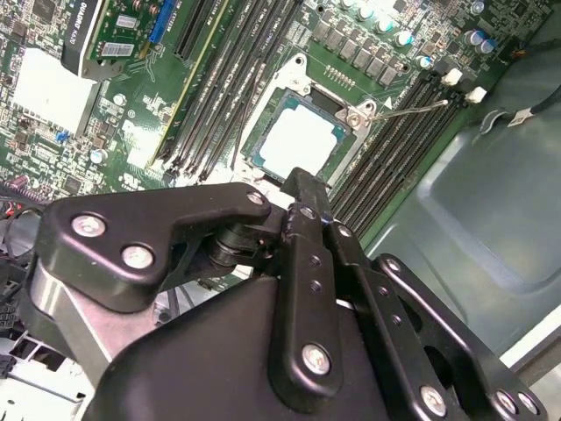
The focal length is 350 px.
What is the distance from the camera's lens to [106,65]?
0.189m

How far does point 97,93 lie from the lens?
0.777 ft

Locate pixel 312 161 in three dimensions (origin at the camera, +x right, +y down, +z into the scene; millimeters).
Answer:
(24, -33, 246)

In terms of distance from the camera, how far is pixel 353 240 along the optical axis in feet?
0.425

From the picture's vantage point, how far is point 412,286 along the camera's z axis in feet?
0.368

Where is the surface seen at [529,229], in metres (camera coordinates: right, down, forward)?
(0.114, 0.009, 0.156)

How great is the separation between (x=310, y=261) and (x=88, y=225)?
0.052 metres

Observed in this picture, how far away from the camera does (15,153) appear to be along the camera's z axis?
0.839 ft

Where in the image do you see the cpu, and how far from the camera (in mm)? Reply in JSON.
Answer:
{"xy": [298, 145], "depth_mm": 241}

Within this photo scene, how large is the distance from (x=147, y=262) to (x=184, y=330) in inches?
0.61

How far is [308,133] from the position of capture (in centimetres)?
23.8

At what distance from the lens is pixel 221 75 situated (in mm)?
230

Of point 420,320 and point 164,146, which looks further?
point 164,146

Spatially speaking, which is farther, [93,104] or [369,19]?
[93,104]

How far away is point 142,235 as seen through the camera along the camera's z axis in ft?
0.241

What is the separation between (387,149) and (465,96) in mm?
59

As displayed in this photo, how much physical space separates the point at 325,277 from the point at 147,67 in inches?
8.16

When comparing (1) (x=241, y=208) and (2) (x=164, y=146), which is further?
(2) (x=164, y=146)
